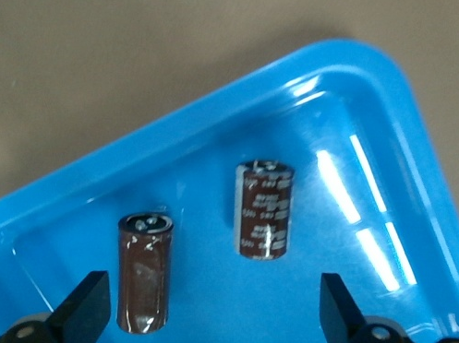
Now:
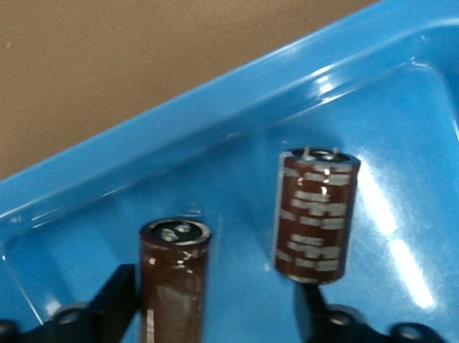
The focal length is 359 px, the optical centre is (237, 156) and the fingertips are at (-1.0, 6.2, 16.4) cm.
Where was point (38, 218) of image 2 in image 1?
[41, 219]
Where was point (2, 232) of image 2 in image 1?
[11, 232]
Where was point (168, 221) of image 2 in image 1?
[141, 215]
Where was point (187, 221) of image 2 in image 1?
[156, 215]
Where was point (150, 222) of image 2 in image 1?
[126, 216]
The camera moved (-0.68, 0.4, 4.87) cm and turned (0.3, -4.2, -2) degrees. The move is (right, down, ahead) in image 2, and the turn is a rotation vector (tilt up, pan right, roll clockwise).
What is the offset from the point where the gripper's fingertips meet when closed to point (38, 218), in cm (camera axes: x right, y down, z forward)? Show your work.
Same point in image 1: (41, 219)
Lens distortion: small
Without the rotation = (41, 219) rotated by (-0.3, 4.2, 2) degrees = (72, 212)
Disparity in x = 72 - 38 = 34 px
Pixels from centre = 72 - 237 = -165 px
Depth = (focal length · move right - pixels from centre · move ahead) / disparity = (359 · (-0.68) - (-165) · 4.87) / 34 = (-244.12 - (-803.55)) / 34 = 559.43 / 34 = 16.5 cm
Right of the camera = (x - centre x) · depth / focal length = (38 - 237) · 16.5 / 359 = -9.1 cm
Down from the camera = (y - centre y) · depth / focal length = (218 - 156) · 16.5 / 359 = 2.8 cm
From the fingertips = (right, down, depth) - fingertips = (-9.1, 2.8, 16.5) - (-1.0, 6.2, 16.4) = (-8.1, -3.4, 0.1) cm
Between the fingers? no
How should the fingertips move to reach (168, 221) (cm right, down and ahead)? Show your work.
Same point in image 1: (141, 215)
Lens distortion: small
Without the rotation = (141, 215) rotated by (-0.3, 4.2, 2) degrees = (167, 213)
Disparity in y = 213 - 221 = -8 px, too small to triangulate
Depth by eye ≈ 14.8 cm
Right of the camera = (x - centre x) · depth / focal length = (168 - 237) · 14.8 / 359 = -2.8 cm
Down from the camera = (y - centre y) · depth / focal length = (221 - 156) · 14.8 / 359 = 2.7 cm
From the fingertips = (right, down, depth) - fingertips = (-2.8, 2.7, 14.8) - (-1.0, 6.2, 16.4) = (-1.8, -3.5, -1.6) cm
Between the fingers? no
